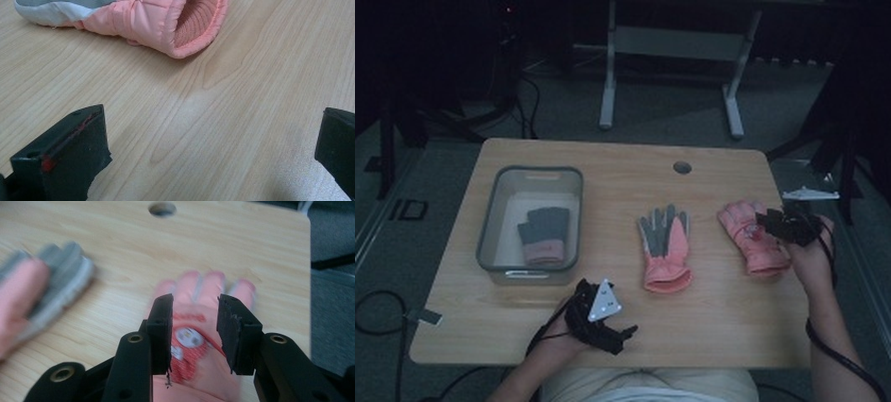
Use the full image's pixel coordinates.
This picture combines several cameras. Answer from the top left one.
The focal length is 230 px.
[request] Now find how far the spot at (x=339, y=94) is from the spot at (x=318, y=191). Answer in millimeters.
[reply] 66 mm
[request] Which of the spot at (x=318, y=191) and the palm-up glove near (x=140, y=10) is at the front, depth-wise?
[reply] the spot at (x=318, y=191)
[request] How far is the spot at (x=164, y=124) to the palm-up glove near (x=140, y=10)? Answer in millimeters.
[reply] 78 mm
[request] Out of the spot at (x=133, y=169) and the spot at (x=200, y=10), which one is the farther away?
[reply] the spot at (x=200, y=10)
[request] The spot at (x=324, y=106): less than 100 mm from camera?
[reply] no
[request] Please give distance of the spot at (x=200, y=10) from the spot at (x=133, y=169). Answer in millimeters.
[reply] 124 mm
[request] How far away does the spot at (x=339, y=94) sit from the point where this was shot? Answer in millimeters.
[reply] 137 mm
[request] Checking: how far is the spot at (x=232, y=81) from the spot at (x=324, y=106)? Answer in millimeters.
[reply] 58 mm
